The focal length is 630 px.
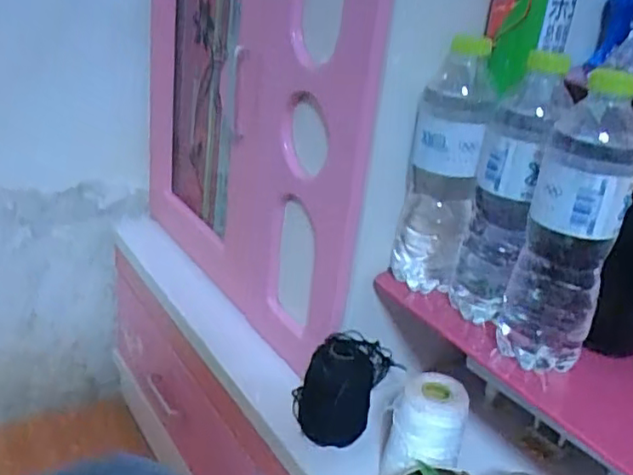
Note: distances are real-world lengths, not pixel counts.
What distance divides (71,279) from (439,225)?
63.9 cm

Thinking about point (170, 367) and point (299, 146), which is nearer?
point (299, 146)

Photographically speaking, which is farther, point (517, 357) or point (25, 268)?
point (25, 268)

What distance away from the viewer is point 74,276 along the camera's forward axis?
3.113 ft

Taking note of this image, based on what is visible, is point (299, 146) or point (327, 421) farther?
point (299, 146)

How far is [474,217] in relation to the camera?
50.8 cm

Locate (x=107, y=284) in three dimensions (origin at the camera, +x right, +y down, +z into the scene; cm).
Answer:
(-32.0, 7.2, 96.3)

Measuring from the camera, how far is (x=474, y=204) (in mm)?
504

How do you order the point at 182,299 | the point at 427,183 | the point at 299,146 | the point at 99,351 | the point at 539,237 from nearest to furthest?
1. the point at 539,237
2. the point at 427,183
3. the point at 299,146
4. the point at 182,299
5. the point at 99,351

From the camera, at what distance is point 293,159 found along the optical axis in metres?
0.721

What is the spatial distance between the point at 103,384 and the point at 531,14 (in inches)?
33.99

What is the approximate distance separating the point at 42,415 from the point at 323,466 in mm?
584

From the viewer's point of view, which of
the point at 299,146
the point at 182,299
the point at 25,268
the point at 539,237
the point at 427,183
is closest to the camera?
the point at 539,237

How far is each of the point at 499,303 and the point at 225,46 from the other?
44.4cm

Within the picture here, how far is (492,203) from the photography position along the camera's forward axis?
493mm

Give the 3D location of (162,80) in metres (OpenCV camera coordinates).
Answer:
(-0.224, -0.229, 0.917)

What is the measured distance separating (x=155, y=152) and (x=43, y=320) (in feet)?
1.015

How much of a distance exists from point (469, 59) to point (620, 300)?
21.5 cm

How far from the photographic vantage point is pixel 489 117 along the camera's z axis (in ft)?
1.567

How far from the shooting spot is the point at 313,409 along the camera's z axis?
0.590 meters

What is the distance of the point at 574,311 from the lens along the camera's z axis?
0.459m

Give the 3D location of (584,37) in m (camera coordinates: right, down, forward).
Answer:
(0.245, -0.184, 0.575)

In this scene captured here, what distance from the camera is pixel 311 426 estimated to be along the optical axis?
0.596 meters
